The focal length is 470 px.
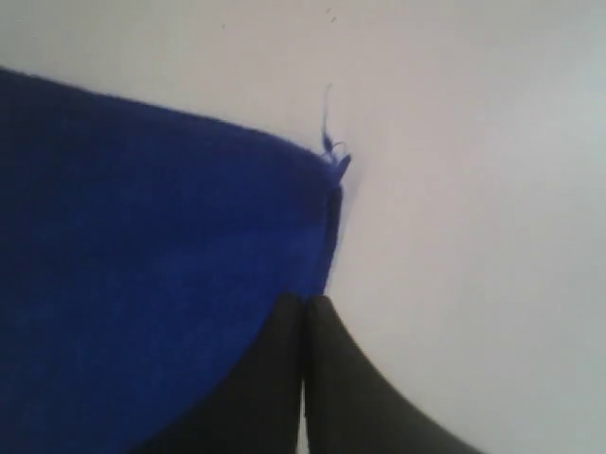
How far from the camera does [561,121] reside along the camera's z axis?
0.26m

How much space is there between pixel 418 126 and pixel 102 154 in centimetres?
17.0

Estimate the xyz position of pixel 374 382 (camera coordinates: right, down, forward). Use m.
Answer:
(0.012, 0.029, 0.078)

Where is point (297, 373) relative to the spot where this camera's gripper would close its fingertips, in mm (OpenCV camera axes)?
(0, 0, -31)

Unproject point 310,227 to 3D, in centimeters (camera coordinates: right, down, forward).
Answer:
(0.4, 1.1, 24.3)

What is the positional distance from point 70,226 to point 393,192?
0.551ft

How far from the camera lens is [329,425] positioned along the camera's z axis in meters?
0.07

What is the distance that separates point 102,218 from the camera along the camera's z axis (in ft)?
0.79

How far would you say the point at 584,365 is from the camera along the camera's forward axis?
0.24 m

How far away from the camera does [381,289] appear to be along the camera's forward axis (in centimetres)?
24.2

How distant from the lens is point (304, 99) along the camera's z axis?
0.26 meters

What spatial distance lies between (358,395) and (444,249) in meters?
0.18

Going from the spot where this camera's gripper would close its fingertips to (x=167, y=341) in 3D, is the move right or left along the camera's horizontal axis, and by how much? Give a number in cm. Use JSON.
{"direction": "left", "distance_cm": 6.5}

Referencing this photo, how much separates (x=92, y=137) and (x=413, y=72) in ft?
0.59

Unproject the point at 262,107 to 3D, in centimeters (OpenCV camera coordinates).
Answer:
(-2.2, -5.5, 25.9)

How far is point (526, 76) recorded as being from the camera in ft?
0.87

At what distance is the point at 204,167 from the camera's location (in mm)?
245

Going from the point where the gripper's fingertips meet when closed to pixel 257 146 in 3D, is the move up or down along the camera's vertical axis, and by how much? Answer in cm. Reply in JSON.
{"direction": "up", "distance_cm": 6.4}

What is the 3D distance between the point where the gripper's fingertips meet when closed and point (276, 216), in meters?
0.12

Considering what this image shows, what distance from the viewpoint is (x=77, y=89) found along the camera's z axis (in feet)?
0.84

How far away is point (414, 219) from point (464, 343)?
6.7 cm

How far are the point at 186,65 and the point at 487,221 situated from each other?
186mm
